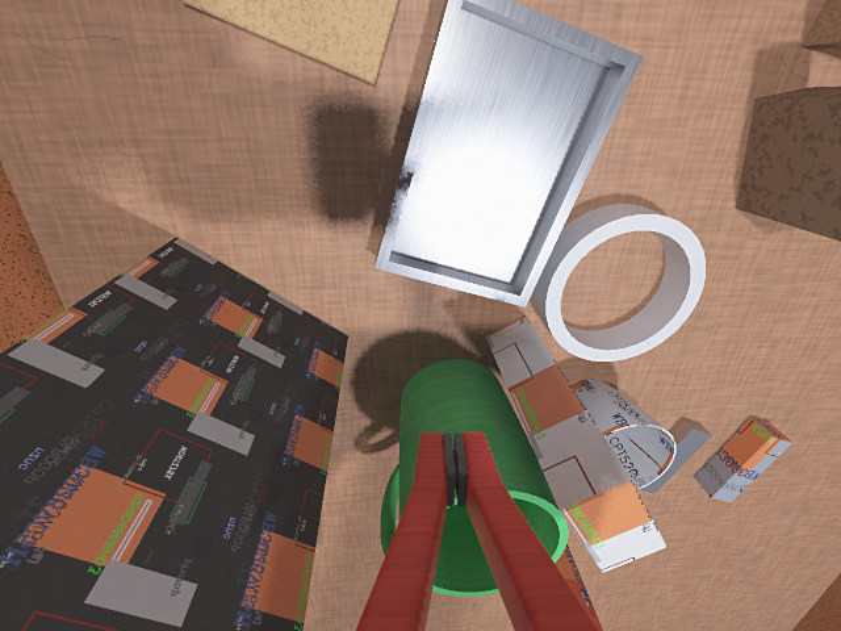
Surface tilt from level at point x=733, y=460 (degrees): 90°
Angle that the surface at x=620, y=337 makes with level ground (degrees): 90°
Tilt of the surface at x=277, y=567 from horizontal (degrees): 90°
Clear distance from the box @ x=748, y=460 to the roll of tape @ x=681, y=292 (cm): 14.5 centimetres
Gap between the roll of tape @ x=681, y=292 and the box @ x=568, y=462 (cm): 0.7 centimetres
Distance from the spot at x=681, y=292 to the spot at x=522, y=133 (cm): 13.5 centimetres
